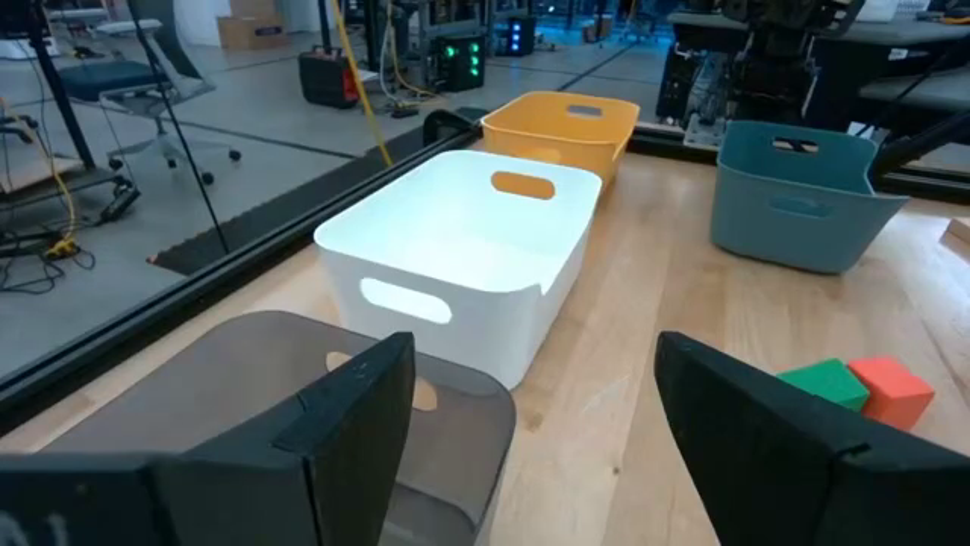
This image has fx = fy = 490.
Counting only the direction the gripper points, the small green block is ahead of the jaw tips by 14.7 cm.
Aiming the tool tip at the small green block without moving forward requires 18.3 cm to the right and 9.5 cm down.
